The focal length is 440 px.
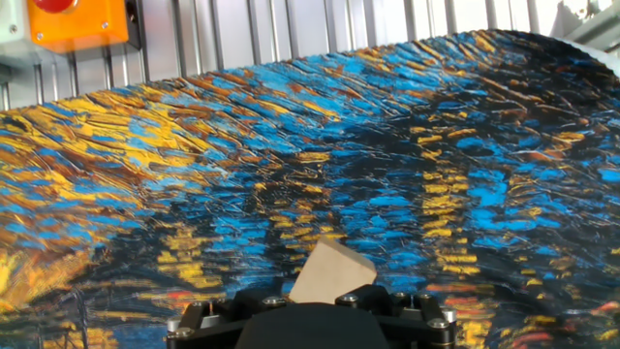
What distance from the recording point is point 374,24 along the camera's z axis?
0.45 m

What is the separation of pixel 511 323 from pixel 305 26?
1.199 ft

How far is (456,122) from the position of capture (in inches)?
17.42

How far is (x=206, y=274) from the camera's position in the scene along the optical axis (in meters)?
0.46

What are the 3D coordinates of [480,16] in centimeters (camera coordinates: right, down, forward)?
(16.9, -16.5, 44.4)

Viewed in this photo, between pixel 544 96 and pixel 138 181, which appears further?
pixel 138 181

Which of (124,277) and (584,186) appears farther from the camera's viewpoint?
(124,277)

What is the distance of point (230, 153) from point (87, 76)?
0.586ft

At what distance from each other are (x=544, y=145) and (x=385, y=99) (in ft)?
0.54

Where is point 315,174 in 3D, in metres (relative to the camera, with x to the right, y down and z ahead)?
(0.001, -0.006, 0.452)

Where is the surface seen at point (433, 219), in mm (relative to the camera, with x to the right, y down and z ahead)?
(121, 39, 443)

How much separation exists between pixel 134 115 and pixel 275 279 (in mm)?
229

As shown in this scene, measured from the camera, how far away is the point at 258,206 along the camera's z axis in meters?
0.46

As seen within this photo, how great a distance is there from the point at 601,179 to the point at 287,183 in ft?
1.02

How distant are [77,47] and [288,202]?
26.3 cm

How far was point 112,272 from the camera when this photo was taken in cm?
46.6

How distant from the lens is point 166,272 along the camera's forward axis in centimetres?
46.2

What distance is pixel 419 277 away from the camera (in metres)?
0.44

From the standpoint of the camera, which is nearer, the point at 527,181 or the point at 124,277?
the point at 527,181

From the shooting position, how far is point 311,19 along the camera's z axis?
1.500 feet

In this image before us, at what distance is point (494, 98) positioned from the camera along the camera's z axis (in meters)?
0.44
